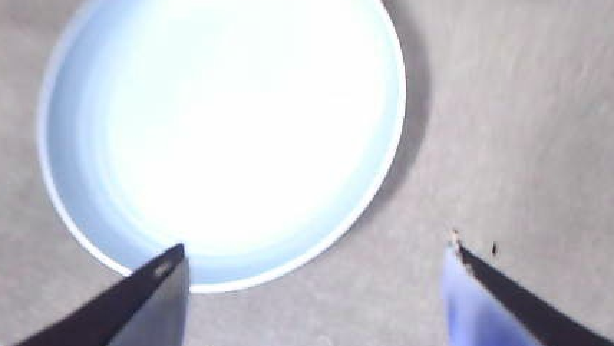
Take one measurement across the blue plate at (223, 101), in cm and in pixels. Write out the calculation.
Actual size ≈ 20.0 cm
Edge pixels: (49, 60), (395, 155)
Size in the image = √((395 - 49)² + (155 - 60)²) = 359 px
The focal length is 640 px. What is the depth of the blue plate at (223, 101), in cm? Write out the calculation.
Depth = focal length × actual size / size in the image = 640 × 20.0 / 359 = 35.7 cm
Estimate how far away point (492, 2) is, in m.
0.348
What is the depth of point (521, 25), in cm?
34.1
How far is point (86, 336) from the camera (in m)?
0.090
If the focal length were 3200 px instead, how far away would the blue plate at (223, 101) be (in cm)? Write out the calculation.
Depth = focal length × actual size / size in the image = 3200 × 20.0 / 359 = 178.3 cm
